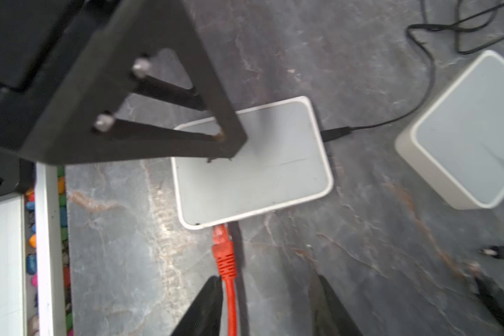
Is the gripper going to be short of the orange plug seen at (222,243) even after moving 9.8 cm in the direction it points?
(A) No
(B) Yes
(A)

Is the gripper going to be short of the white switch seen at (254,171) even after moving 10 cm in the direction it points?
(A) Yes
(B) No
(B)

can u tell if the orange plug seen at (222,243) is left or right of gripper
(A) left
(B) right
(A)

